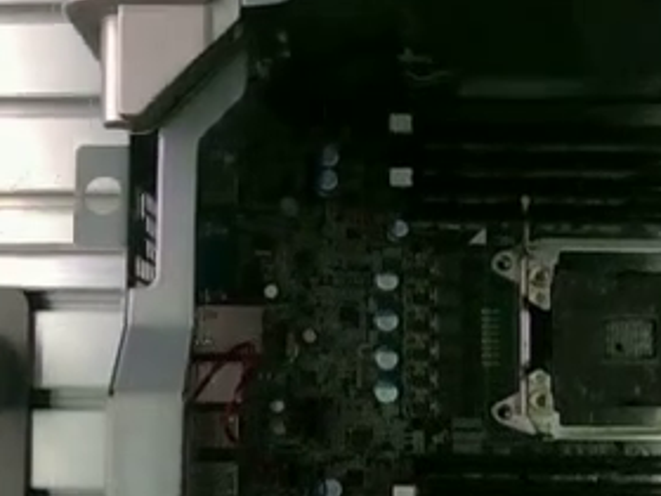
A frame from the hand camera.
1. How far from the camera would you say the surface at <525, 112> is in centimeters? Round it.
It's 37 cm away.
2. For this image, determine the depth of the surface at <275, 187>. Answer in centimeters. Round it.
36 cm, roughly.
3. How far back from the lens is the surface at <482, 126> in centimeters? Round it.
36 cm or so.
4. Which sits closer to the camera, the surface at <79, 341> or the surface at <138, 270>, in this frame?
The surface at <138, 270> sits closer.
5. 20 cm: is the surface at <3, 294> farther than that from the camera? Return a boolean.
True
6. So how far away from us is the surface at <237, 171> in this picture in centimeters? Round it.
Close to 36 cm.
